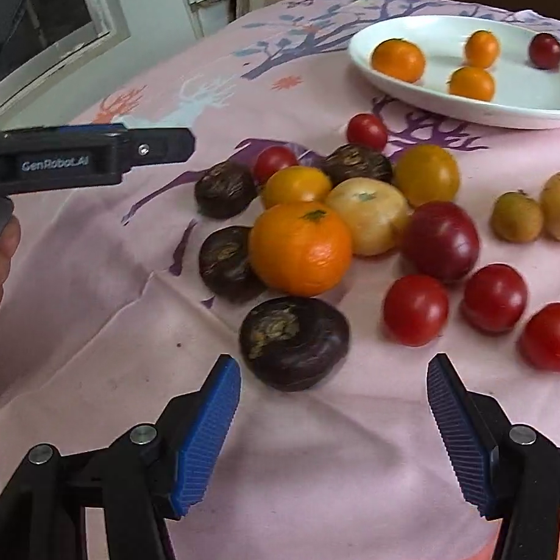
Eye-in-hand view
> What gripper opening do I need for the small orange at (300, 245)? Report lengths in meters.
~0.044 meters
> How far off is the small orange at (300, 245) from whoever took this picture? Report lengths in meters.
~0.151 meters
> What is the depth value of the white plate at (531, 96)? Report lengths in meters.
~0.280 meters
